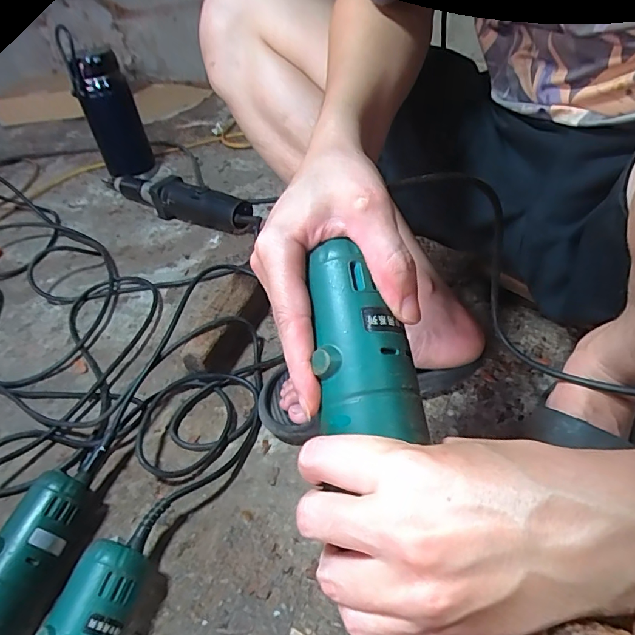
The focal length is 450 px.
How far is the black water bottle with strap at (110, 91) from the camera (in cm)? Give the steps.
Edge pixels: (62, 24), (132, 176)
True span ≈ 32.9 cm
Span in the image = √((132 − 62)² + (176 − 24)²) = 167 px
Distance from the camera = focal length × true span / span in the image = 450 × 32.9 / 167 = 88.7 cm
